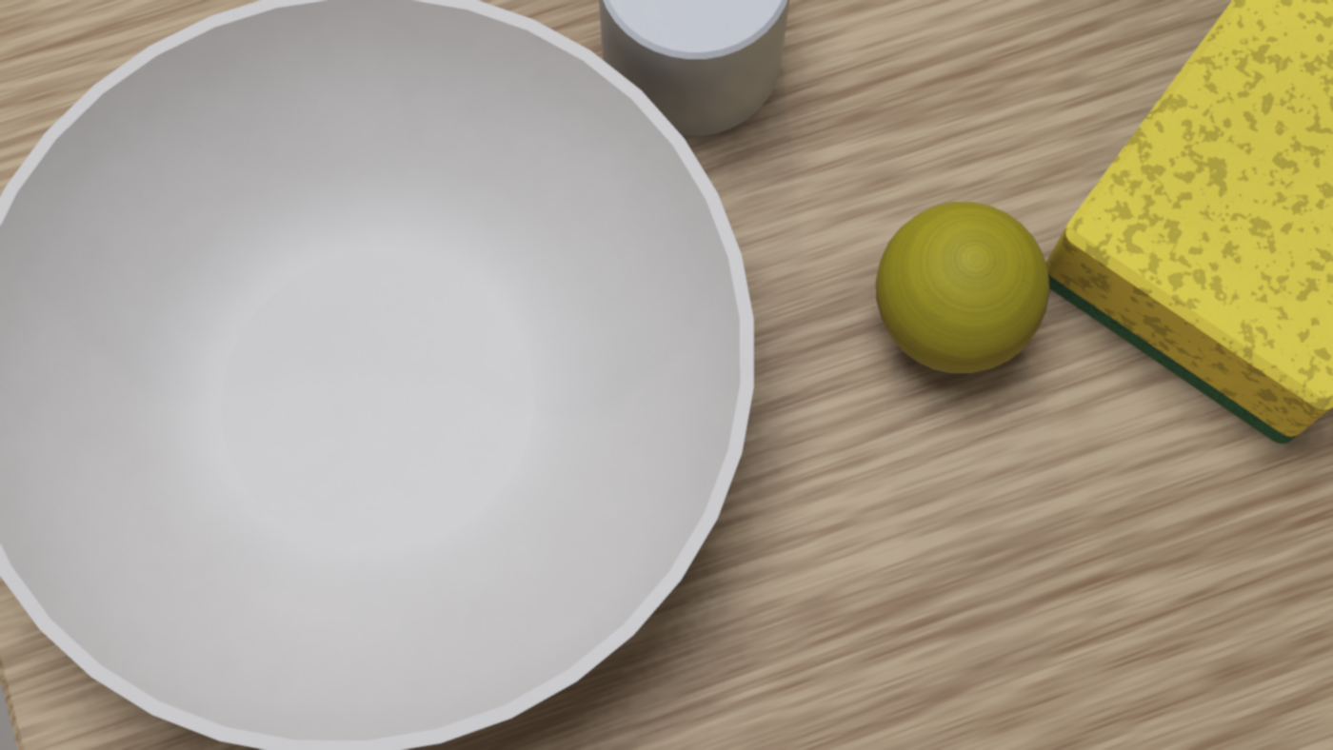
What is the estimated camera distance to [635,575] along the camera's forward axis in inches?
16.66

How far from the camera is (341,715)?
0.414 metres

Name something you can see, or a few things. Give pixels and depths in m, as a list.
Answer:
- bowl (361, 371): 0.466 m

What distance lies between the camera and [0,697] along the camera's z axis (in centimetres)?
138.9

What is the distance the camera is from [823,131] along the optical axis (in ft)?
1.601

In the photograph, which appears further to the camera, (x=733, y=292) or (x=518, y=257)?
(x=518, y=257)

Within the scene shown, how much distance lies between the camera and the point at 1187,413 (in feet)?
1.534

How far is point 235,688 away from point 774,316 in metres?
0.155

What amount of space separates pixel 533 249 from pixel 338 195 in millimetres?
50

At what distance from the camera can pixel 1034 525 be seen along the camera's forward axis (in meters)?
0.460

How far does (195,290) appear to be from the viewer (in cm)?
46.8

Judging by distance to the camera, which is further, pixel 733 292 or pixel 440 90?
pixel 440 90

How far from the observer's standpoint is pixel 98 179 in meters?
0.450

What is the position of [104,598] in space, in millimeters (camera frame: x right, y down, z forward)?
(-123, 49, 425)

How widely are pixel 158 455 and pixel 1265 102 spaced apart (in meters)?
0.272

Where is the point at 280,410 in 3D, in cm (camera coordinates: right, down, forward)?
(-9.2, 0.9, 46.3)

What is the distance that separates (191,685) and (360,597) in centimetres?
4.8
